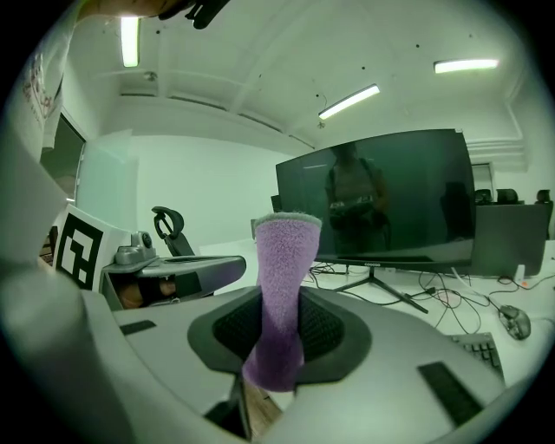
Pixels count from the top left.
Prompt: The spot at pixel x=220, y=124 — depth, in feet? Leave out the unit.
Response: 7

Prompt: The spot at pixel x=297, y=116 — depth, in feet? Leave out the unit.
Response: 9

Prompt: The spot at pixel x=255, y=125 — depth, in feet? Leave out the unit.
Response: 8

Prompt: The spot at pixel x=220, y=110 — depth, in feet? Leave out the unit.
Response: 7

Prompt: The spot at pixel x=355, y=211 — depth, in feet? Leave out the unit.
Response: 1

Prompt: Find which of the spot at pixel x=312, y=317 and the spot at pixel x=303, y=180 lies farther from the camera.
Response: spot at pixel x=303, y=180

